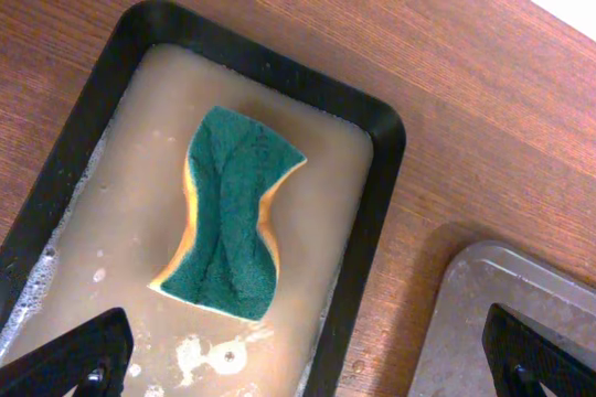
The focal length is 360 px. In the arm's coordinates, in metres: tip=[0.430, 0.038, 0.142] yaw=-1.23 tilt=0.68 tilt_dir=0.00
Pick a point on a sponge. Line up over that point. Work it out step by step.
Sponge: pixel (219, 275)
Where the gripper would land: (253, 291)
Error right in the image ~ -0.020 m
Error up in the image ~ 0.009 m
Image right, in the arm's axes = (cos(yaw), sin(yaw)) = (cos(-1.23), sin(-1.23)) = (0.334, -0.942)
Image up, in the arm's axes = (-sin(yaw), cos(yaw)) = (0.942, 0.334)
Move = error right * image right + error up * image up = -0.020 * (0.334, -0.942) + 0.009 * (0.942, 0.334) = (0.002, 0.022) m
Target = tip + move = (0.430, 0.038) + (0.002, 0.022) = (0.432, 0.060) m
Length of the move = sqrt(0.002**2 + 0.022**2) = 0.022 m
Lined up before the move (within 0.02 m)? 0.022 >= 0.02, so no
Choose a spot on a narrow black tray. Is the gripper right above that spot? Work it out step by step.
Narrow black tray: pixel (156, 22)
Where the gripper would land: (253, 291)
Error right in the image ~ -0.066 m
Error up in the image ~ 0.161 m
Image right, in the arm's axes = (cos(yaw), sin(yaw)) = (cos(-1.23), sin(-1.23)) = (0.334, -0.942)
Image up, in the arm's axes = (-sin(yaw), cos(yaw)) = (0.942, 0.334)
Move = error right * image right + error up * image up = -0.066 * (0.334, -0.942) + 0.161 * (0.942, 0.334) = (0.130, 0.116) m
Target = tip + move = (0.430, 0.038) + (0.130, 0.116) = (0.560, 0.154) m
Length of the move = sqrt(0.130**2 + 0.116**2) = 0.174 m
Lined up (within 0.02 m)? 0.174 >= 0.02, so no
